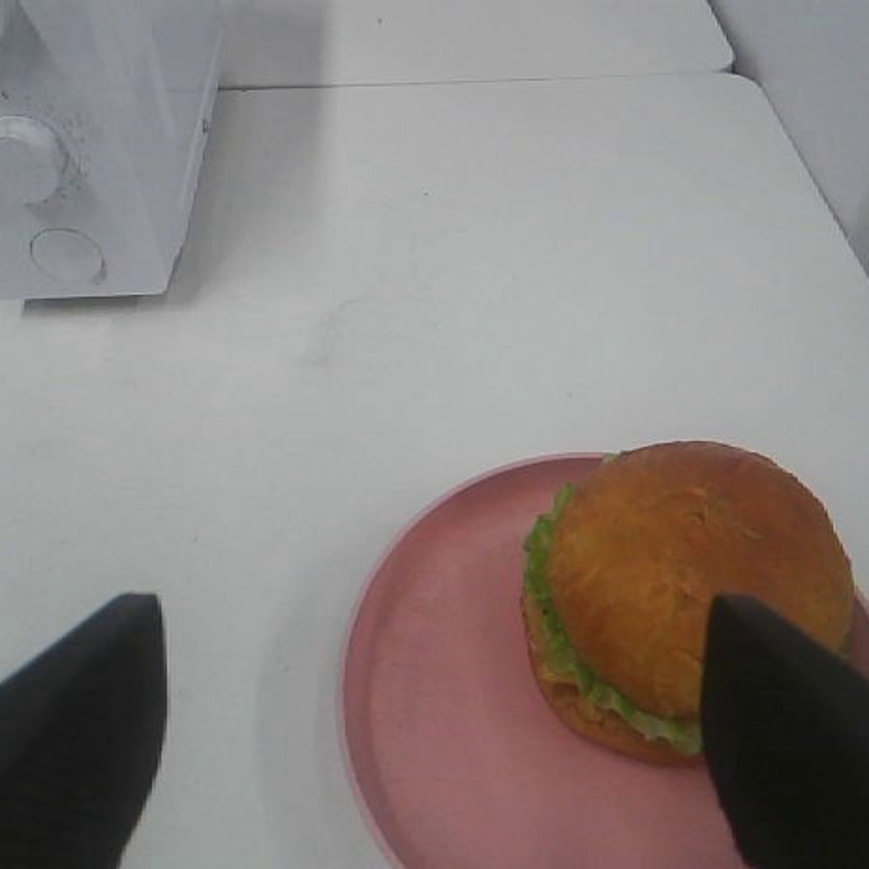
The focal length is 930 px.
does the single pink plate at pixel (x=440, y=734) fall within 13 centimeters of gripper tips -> nope
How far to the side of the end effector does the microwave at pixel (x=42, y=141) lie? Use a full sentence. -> The left/right displacement of the microwave at pixel (x=42, y=141) relative to the tool tip is 174 millimeters to the left.
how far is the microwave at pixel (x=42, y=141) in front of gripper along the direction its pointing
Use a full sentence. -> Depth-wise, along the approach, the microwave at pixel (x=42, y=141) lies in front of the fingers by 351 millimeters.
